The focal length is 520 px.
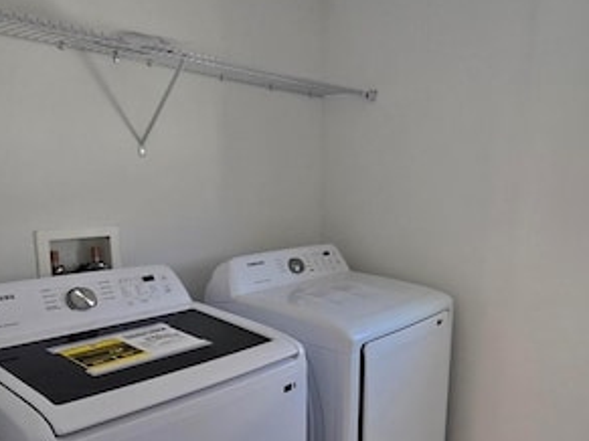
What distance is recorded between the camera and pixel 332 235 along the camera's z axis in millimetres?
2525

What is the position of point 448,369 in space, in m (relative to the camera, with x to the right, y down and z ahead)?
(0.63, 0.61, 1.96)

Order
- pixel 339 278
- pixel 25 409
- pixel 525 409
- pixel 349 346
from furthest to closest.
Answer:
pixel 339 278 > pixel 525 409 > pixel 349 346 > pixel 25 409

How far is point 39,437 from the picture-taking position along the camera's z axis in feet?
3.47

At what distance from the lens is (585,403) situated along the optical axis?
1.65 meters

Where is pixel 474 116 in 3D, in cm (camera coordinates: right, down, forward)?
(71, -40, 193)

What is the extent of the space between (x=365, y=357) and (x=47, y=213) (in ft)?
3.48

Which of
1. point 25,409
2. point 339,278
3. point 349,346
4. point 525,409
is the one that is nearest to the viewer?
point 25,409

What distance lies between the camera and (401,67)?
85.4 inches

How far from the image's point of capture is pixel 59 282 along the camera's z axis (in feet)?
5.53

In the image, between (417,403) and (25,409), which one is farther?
(417,403)

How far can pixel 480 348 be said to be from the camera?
195cm

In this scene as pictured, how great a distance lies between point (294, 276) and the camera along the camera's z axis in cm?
211

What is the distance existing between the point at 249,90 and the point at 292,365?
1234 millimetres

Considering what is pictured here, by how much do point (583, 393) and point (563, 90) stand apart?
3.64ft

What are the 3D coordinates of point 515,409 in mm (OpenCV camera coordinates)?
(879, 760, 1858)

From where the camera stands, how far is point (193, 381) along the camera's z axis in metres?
1.24

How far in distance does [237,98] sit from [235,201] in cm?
41

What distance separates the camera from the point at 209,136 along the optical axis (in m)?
2.15

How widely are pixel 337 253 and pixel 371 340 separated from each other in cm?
80

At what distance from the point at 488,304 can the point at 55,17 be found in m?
1.71

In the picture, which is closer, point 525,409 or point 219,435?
point 219,435

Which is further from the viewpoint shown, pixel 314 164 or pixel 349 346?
pixel 314 164
